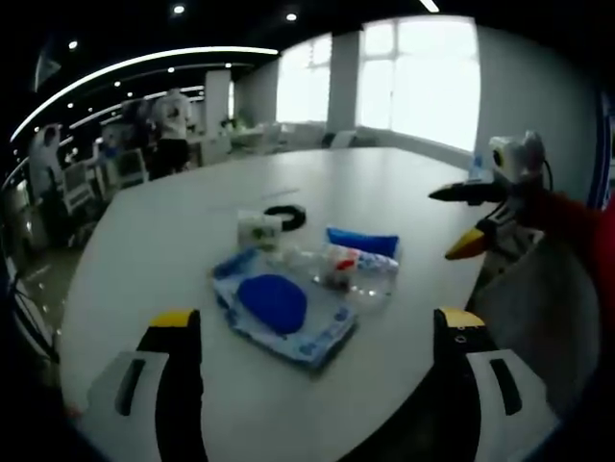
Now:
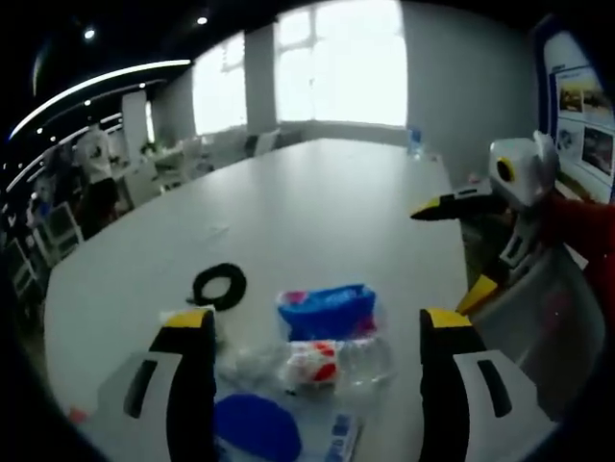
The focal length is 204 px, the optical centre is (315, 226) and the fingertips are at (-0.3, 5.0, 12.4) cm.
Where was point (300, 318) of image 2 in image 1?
[341, 240]
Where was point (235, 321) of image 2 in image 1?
[290, 238]
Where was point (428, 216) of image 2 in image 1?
[443, 197]
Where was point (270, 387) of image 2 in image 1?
[299, 276]
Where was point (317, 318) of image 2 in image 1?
[353, 243]
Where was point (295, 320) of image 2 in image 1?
[337, 240]
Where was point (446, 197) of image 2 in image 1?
[457, 184]
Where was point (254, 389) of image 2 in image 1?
[287, 274]
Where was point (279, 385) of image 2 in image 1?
[306, 276]
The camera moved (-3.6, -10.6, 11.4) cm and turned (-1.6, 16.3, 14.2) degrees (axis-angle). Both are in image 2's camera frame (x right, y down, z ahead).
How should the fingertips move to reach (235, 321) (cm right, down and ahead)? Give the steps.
In image 1: (290, 238)
Lens distortion: too large to triangulate
Estimated depth ≈ 27.2 cm
Right of the camera ≈ -12.2 cm
Down from the camera ≈ 14.7 cm
From the fingertips = (right, down, depth) − fingertips = (-12.2, 14.7, 27.2) − (-0.3, 5.0, 12.4) = (-11.9, 9.7, 14.8) cm
Would the fingertips close on that exact spot? no
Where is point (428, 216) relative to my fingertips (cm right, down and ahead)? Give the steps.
In image 1: (443, 197)
Lens distortion: too large to triangulate
Estimated depth ≈ 24.1 cm
Right of the camera ≈ 14.9 cm
Down from the camera ≈ -1.3 cm
From the fingertips = (right, down, depth) − fingertips = (14.9, -1.3, 24.1) − (-0.3, 5.0, 12.4) = (15.2, -6.3, 11.7) cm
Would the fingertips close on that exact spot? no
